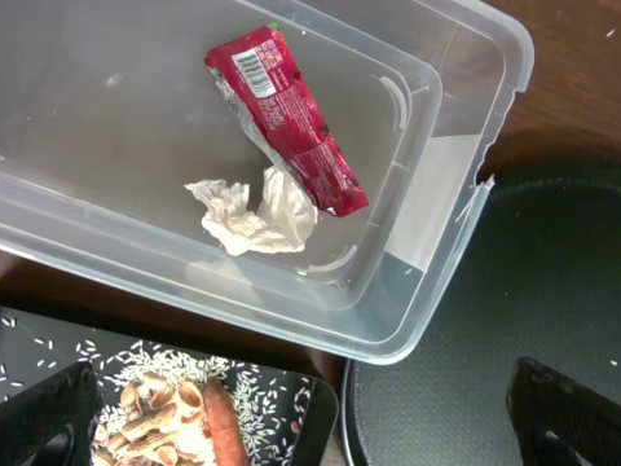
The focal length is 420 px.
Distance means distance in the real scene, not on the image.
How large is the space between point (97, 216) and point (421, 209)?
21.6 centimetres

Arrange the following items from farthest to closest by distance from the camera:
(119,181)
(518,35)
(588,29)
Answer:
(588,29)
(119,181)
(518,35)

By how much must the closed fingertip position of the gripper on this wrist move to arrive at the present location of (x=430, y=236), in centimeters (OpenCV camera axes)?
(6.9, -3.2, 14.2)

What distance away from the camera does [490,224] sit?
32.8cm

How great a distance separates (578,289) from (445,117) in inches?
7.55

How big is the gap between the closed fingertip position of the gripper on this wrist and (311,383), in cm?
24.5

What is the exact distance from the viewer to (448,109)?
0.283 meters

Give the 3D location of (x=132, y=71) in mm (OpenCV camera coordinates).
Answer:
(-119, -108, 279)

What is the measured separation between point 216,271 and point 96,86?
14.7 cm

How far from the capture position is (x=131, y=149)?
285 mm

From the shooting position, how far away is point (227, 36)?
283mm

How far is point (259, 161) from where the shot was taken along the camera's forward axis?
29.7 centimetres

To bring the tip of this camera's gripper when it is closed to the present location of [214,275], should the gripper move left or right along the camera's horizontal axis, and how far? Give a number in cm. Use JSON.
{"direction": "left", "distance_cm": 6.5}

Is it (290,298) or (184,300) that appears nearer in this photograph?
(184,300)

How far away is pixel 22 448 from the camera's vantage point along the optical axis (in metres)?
0.070

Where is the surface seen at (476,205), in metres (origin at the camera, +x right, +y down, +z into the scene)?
(0.085, -0.014, 0.215)

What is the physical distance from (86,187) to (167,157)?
0.059 meters

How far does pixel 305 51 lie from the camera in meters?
0.290

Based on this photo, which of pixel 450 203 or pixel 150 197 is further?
pixel 150 197

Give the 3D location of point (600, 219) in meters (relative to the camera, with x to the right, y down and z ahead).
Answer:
(0.236, -0.011, 0.340)

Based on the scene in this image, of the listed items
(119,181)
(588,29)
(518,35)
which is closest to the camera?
(518,35)

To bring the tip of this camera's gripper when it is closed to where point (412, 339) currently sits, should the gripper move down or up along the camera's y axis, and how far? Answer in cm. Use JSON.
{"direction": "down", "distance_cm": 2.2}

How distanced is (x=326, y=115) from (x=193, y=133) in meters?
0.094

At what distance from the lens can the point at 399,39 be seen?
28.9 centimetres

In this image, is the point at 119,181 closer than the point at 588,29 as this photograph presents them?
Yes

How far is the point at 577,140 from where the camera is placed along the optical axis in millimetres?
332

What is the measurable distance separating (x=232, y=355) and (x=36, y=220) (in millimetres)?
160
